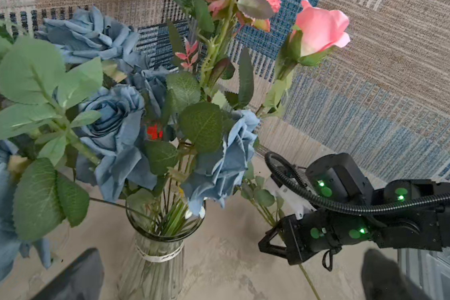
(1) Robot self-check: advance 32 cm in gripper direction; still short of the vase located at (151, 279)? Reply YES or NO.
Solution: NO.
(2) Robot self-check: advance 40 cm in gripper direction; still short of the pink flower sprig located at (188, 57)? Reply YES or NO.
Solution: NO.
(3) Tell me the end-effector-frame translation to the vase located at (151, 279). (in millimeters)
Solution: Left 112 mm, down 268 mm, forward 167 mm.
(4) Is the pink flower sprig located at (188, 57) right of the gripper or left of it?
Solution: Left.
